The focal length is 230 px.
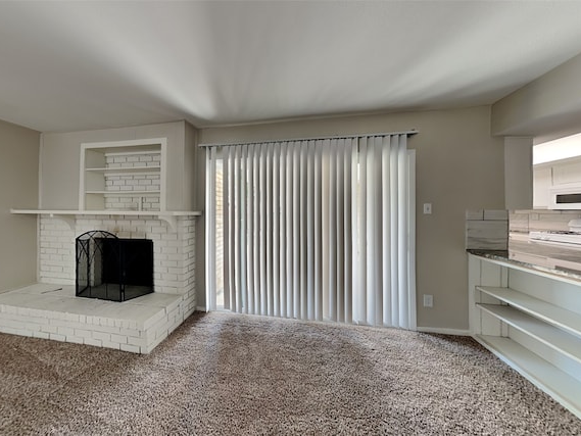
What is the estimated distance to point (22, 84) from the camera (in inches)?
70.8

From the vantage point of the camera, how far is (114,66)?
5.21 ft

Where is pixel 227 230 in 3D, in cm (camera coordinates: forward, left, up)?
(267, 74, -14)

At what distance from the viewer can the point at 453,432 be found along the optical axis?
1358 millimetres

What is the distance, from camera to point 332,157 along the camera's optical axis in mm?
2485

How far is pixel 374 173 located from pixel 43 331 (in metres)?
3.62

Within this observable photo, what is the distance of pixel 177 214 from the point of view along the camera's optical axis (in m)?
2.46

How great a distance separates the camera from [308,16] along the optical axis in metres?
1.23

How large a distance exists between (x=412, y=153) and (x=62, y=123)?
389cm

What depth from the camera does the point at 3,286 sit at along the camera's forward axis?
8.39 feet

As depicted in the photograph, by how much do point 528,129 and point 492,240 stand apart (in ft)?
3.40

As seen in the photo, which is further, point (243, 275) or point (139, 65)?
point (243, 275)

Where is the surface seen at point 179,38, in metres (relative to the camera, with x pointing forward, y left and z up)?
(1.34, 0.65, 1.05)

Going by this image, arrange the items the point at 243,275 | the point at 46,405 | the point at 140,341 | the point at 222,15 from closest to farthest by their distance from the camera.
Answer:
the point at 222,15 < the point at 46,405 < the point at 140,341 < the point at 243,275

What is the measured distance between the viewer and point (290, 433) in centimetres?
131

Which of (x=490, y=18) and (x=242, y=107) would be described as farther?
(x=242, y=107)

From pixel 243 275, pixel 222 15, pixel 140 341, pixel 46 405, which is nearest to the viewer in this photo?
pixel 222 15

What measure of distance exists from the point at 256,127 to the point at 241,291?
1900 millimetres

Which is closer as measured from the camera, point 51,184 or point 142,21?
point 142,21

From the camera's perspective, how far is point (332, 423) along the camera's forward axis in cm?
138

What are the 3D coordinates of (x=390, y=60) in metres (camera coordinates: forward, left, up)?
(1.60, -0.68, 1.07)

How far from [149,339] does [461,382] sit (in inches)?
98.8

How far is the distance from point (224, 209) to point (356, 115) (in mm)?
1785
